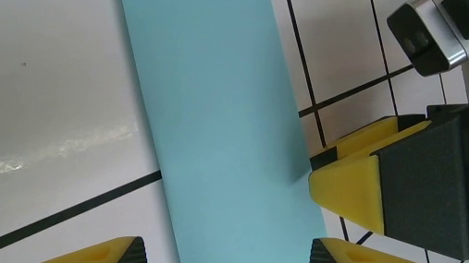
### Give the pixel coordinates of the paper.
(215,110)

